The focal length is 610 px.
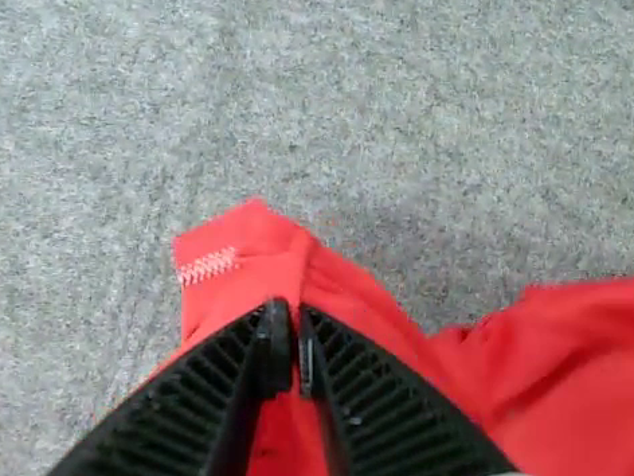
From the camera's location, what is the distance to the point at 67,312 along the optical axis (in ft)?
0.844

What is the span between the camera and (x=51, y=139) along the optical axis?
0.273 metres

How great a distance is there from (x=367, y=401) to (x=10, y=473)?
20.2 centimetres

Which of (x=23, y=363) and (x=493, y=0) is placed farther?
(x=493, y=0)

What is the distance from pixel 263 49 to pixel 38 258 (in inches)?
5.47

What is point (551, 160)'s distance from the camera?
0.283 meters

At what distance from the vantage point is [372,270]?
0.875 ft

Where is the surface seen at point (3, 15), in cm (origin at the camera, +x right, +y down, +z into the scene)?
(-14.8, -10.5, 28.5)

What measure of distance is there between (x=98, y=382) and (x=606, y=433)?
0.629 feet

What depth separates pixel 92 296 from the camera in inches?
10.21

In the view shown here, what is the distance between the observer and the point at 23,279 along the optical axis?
0.852ft

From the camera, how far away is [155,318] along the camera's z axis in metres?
0.258

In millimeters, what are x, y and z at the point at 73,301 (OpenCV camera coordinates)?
(-103, 27, 258)

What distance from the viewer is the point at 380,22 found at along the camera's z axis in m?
0.295

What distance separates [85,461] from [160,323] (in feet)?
0.573

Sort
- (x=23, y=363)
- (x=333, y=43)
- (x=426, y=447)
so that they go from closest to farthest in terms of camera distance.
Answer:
(x=426, y=447) → (x=23, y=363) → (x=333, y=43)

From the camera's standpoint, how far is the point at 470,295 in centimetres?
26.6

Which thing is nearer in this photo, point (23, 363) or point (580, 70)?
point (23, 363)

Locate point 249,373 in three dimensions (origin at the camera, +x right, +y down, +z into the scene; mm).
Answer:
(-13, 25, 116)

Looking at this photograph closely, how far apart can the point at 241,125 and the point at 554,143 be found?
0.479 feet

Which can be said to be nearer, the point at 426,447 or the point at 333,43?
the point at 426,447

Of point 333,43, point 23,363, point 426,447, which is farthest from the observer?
point 333,43

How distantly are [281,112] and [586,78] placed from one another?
0.148m
